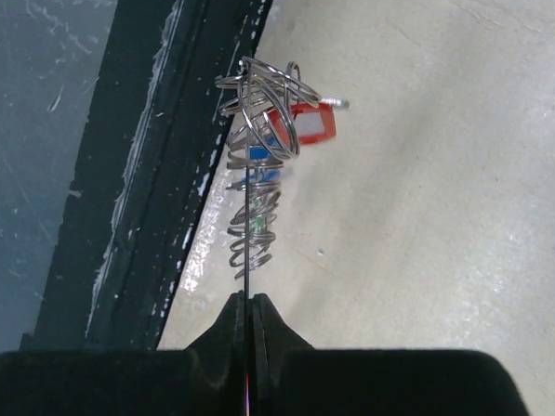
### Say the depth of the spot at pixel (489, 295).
Approx. 11.2 inches.

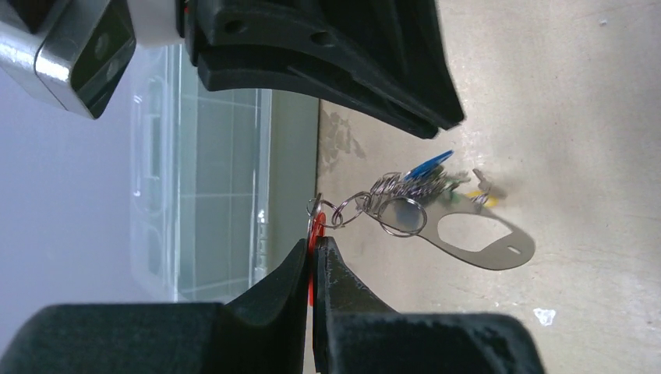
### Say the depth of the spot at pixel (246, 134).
Approx. 16.5 inches.

